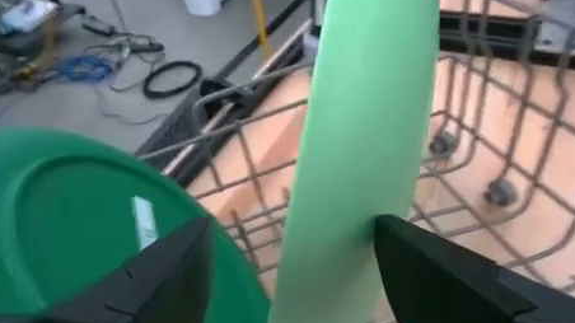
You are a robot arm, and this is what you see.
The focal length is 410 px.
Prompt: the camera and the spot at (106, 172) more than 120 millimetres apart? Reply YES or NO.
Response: YES

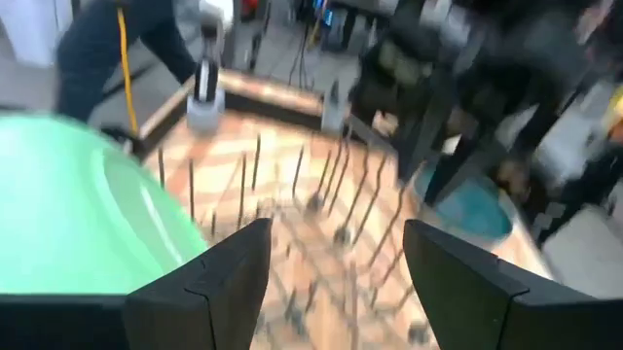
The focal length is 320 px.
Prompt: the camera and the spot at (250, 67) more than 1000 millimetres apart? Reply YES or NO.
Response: YES

